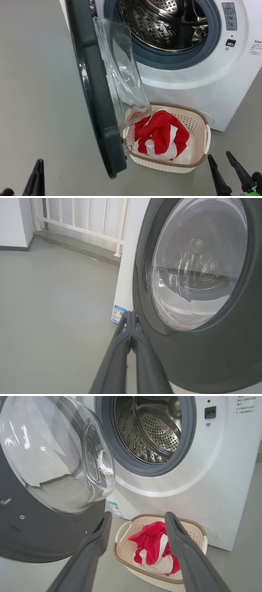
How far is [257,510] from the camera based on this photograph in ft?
1.83

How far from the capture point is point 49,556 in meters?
0.23

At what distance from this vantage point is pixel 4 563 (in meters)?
0.74

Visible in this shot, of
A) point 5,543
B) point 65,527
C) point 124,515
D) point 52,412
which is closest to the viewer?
point 5,543

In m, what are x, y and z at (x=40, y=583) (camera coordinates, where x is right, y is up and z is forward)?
(-0.395, -0.391, 0.573)

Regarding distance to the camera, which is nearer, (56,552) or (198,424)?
(56,552)

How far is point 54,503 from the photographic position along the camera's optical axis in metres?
0.25

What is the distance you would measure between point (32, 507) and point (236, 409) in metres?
0.39

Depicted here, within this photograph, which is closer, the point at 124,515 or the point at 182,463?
the point at 182,463

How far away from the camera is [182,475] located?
0.40 meters

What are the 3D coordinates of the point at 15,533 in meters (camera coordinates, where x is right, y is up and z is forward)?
(-0.164, -0.056, 0.187)

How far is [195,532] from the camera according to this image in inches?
17.68

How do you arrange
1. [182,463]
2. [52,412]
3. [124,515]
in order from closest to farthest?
[52,412] → [182,463] → [124,515]

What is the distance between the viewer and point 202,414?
11.12 inches

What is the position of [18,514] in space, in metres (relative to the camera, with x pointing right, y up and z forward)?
(-0.164, -0.029, 0.194)

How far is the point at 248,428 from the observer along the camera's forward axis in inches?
9.41

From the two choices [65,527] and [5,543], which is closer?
[5,543]

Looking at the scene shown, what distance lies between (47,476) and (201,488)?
0.36 metres

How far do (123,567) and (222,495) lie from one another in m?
0.44

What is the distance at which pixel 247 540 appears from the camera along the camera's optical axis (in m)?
0.47

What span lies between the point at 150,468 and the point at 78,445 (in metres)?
0.26

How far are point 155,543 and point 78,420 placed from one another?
1.292ft

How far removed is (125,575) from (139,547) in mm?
121
